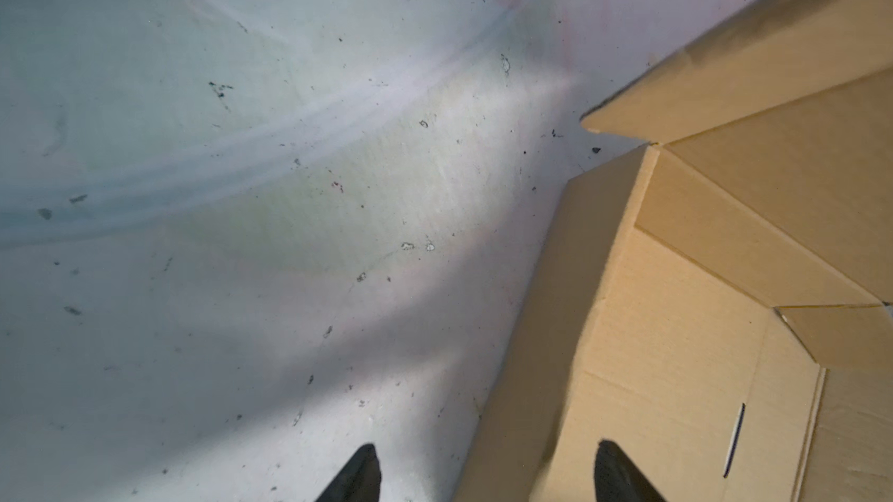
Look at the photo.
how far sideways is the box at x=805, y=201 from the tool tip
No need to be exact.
right 10 cm
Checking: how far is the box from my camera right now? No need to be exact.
11 cm
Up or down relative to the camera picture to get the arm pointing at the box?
up
